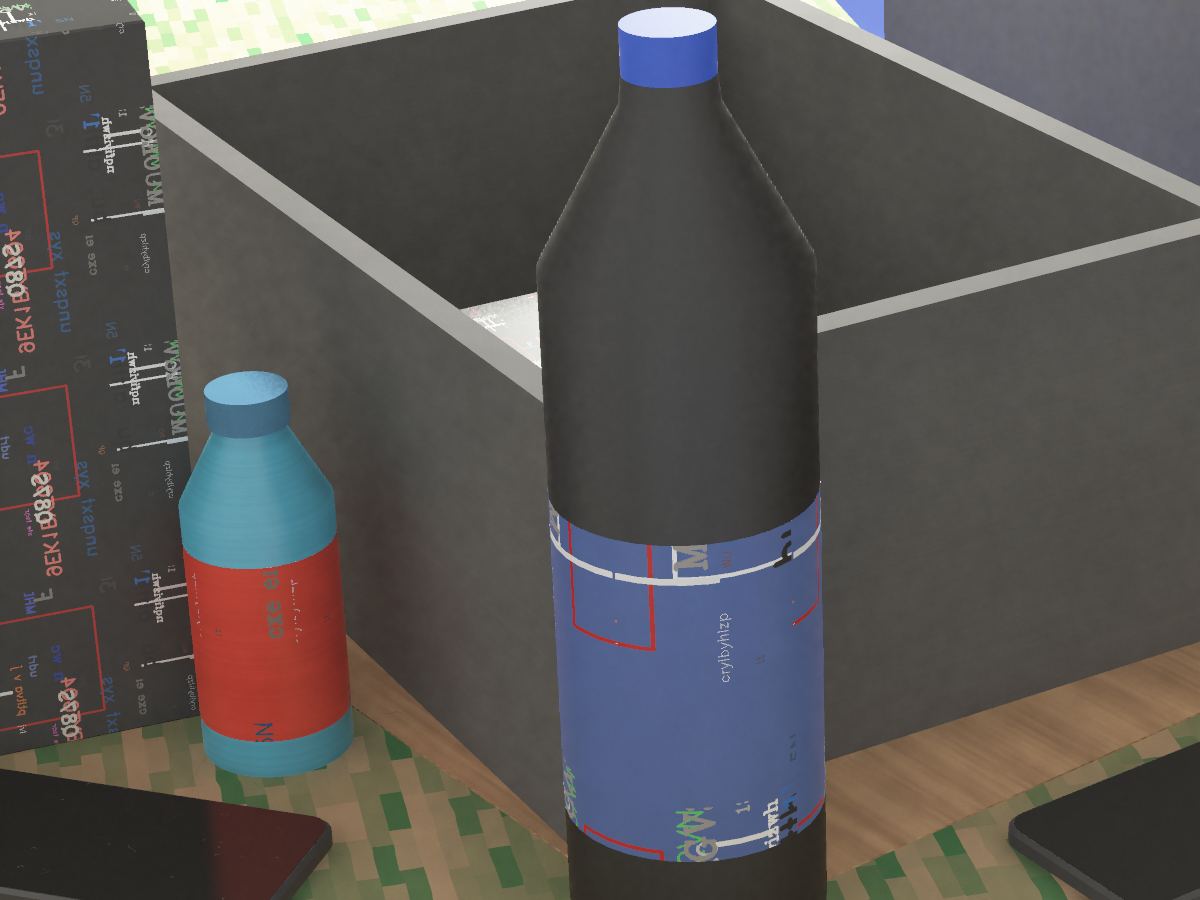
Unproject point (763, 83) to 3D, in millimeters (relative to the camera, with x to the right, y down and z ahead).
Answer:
(74, -166, 1536)

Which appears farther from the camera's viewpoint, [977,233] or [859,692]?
[977,233]

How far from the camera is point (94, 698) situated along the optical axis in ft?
4.19

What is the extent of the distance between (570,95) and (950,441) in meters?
0.39

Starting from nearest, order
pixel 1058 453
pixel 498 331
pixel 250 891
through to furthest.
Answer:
pixel 250 891
pixel 1058 453
pixel 498 331

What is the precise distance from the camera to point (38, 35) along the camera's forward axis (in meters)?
1.17

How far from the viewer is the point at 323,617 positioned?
1.24 m

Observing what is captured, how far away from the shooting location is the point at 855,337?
1.18m

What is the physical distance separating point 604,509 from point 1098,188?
0.34m

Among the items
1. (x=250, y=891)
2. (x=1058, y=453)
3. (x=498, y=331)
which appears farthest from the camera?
(x=498, y=331)

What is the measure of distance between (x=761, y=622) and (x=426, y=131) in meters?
0.50

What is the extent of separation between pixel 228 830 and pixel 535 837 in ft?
0.36

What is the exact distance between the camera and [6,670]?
4.133 ft

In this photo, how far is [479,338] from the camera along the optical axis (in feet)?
3.87

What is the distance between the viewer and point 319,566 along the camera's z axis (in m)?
1.23

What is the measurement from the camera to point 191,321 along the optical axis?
4.679ft

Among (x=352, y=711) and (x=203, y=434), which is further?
(x=203, y=434)

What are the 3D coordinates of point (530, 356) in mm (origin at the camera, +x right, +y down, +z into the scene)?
(-27, -37, 1341)

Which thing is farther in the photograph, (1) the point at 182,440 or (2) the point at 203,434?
(2) the point at 203,434

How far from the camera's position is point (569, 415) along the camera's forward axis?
1060 mm

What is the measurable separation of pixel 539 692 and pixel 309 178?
0.39 m

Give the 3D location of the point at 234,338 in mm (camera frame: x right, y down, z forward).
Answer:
(-149, -45, 1383)

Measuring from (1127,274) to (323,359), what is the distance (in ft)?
1.00
